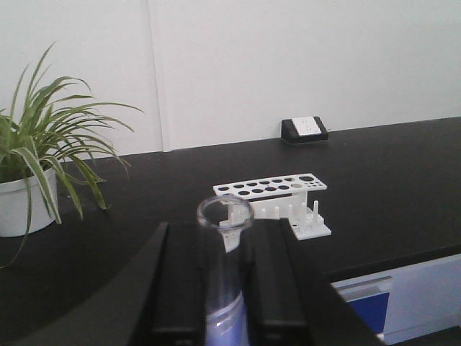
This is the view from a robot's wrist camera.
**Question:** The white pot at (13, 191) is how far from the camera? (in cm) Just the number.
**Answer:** 69.6

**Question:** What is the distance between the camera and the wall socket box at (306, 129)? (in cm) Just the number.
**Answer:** 129.0

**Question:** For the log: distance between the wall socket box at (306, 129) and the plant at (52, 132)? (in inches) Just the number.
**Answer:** 33.7

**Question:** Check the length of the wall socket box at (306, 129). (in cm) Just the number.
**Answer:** 15.6

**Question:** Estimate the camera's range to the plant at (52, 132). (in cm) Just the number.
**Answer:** 74.3

